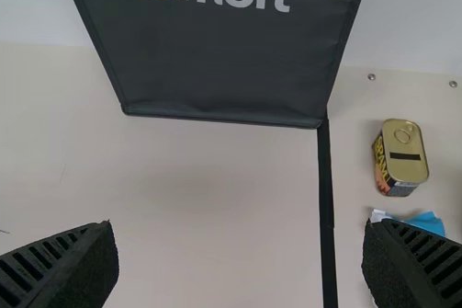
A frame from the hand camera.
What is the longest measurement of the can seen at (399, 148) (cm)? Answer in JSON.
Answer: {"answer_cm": 10.9}
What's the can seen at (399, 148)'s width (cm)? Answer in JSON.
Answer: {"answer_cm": 6.4}
